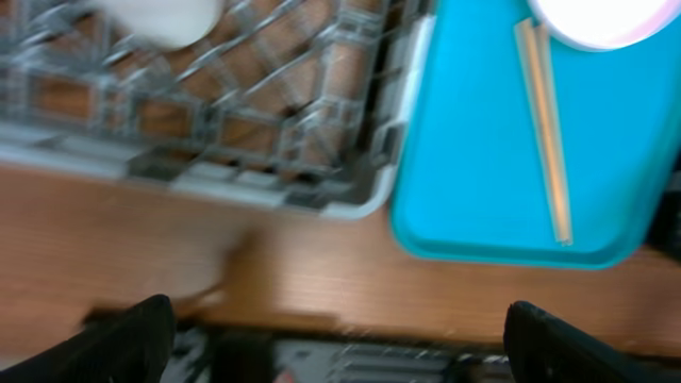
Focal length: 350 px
* **the teal tray at (478, 160) range from camera (inches):** 13.8
* **the surface at (40, 244) depth (from camera) (inches):** 12.0
* **distance camera to the surface at (633, 321) (inches):** 17.8
* **the teal tray at (478, 160) / the surface at (269, 214) distance (inches):** 8.5
* **farther target (the surface at (163, 350), the surface at (269, 214)):** surface at (269, 214)
* **farther one between the surface at (454, 302) and the surface at (40, 130):** surface at (454, 302)
